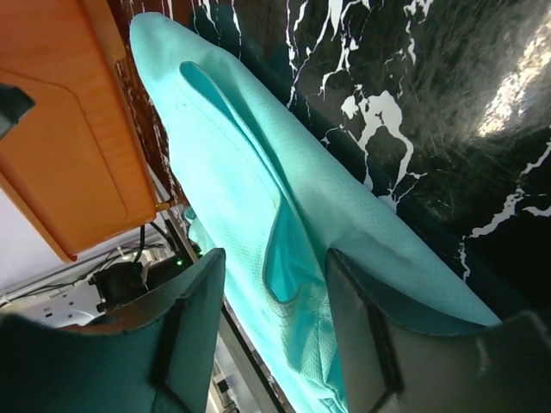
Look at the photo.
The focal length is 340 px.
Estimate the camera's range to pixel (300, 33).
That's 4.5 inches.
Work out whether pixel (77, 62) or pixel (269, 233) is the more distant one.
Pixel (77, 62) sits farther back.
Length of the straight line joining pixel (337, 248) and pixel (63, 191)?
Around 15.8 inches, point to point.
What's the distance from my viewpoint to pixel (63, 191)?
It's 16.0 inches away.
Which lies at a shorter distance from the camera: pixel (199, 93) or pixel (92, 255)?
I'd say pixel (199, 93).
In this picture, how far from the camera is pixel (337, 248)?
Roughly 5.0 inches.
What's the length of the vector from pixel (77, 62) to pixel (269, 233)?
~12.2 inches
